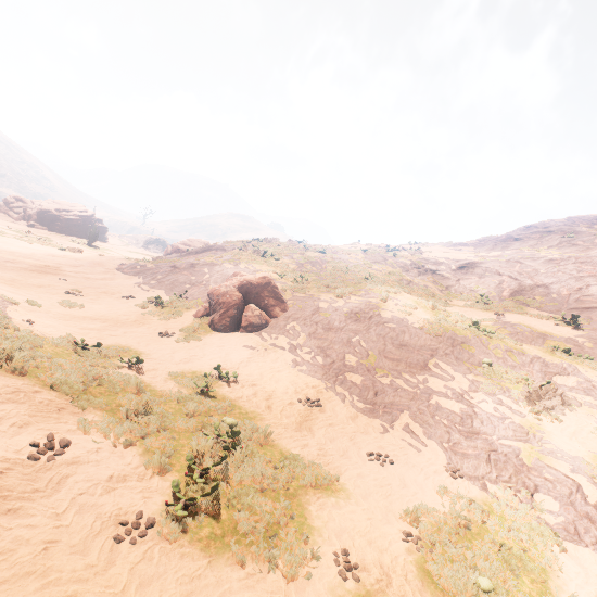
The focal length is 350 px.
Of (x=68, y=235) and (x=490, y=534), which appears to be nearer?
(x=490, y=534)

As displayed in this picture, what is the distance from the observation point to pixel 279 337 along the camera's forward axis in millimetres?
14820

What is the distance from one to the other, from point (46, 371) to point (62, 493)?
390 cm

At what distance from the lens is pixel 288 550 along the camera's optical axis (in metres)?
5.16

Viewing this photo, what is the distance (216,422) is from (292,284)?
42.2ft

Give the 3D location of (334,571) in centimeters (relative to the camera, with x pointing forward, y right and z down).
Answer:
(524, 53, 397)

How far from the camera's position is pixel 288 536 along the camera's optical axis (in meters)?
5.51

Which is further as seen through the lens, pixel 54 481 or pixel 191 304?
pixel 191 304

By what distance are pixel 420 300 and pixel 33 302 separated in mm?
16976

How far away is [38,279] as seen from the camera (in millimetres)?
18095

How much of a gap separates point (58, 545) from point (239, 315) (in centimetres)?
1149

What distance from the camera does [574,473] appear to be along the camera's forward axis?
8.11 m

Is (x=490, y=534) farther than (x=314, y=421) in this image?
No

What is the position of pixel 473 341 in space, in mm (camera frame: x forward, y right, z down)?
(13527, 6720, 1623)

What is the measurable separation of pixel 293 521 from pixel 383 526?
177cm

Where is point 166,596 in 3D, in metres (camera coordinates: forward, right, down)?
(4.15, -1.53, 3.44)

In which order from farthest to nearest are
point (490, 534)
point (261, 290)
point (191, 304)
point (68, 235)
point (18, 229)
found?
1. point (68, 235)
2. point (18, 229)
3. point (191, 304)
4. point (261, 290)
5. point (490, 534)

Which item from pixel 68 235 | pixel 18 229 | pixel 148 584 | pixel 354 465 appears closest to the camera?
pixel 148 584

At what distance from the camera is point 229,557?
4.96m

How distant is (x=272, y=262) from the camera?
24.4 meters

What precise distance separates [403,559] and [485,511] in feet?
8.56

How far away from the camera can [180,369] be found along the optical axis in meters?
11.3

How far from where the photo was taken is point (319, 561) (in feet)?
17.5
